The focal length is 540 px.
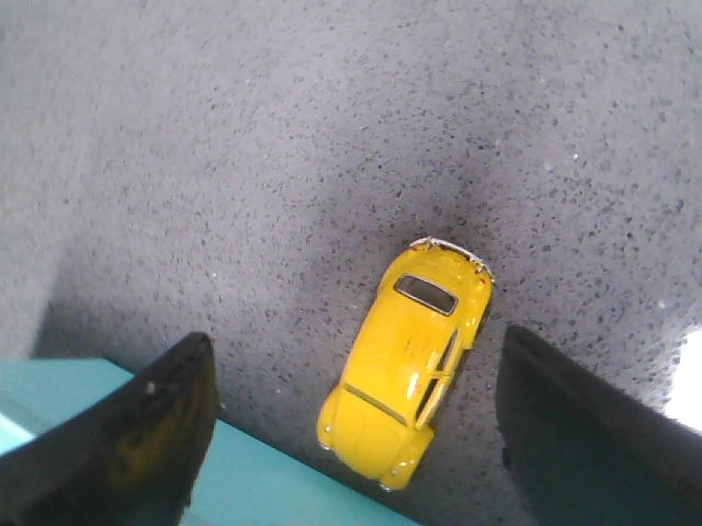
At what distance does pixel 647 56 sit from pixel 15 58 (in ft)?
1.215

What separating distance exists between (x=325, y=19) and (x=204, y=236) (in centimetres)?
13.2

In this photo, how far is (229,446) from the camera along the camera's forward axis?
0.243 metres

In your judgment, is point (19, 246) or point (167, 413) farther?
point (19, 246)

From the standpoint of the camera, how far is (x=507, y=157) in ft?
0.801

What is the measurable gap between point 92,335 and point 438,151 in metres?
0.216

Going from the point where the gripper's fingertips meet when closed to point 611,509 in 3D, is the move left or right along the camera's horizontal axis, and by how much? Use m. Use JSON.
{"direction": "right", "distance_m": 0.034}

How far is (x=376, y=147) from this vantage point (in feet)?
0.871

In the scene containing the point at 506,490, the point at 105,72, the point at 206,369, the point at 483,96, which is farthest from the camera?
the point at 105,72

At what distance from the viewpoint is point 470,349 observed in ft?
0.767

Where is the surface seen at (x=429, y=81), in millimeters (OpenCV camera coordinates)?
(37, -77, 261)

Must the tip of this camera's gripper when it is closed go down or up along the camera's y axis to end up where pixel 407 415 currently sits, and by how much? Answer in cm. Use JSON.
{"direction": "down", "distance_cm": 3.6}

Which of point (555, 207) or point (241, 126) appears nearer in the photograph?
point (555, 207)

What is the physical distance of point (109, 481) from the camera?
6.9 centimetres

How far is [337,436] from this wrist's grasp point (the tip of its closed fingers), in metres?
0.123

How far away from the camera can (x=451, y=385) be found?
24.1 centimetres

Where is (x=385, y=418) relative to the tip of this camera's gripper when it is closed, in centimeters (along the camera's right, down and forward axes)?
(1.4, 3.9, 10.3)

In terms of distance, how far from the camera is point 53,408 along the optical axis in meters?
0.214

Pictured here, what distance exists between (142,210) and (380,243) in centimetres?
14.3

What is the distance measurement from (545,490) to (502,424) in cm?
2.0

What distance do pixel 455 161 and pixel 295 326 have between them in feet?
0.365

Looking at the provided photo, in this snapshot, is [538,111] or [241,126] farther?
[241,126]

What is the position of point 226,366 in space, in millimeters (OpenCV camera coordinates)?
(-64, 64, 278)

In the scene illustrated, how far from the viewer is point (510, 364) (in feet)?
0.347

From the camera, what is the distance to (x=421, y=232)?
0.829 ft

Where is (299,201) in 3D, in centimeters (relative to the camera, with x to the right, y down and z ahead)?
(-2.7, -2.1, 27.6)

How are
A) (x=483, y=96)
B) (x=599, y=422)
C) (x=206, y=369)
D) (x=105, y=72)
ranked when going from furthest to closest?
(x=105, y=72) > (x=483, y=96) > (x=206, y=369) > (x=599, y=422)
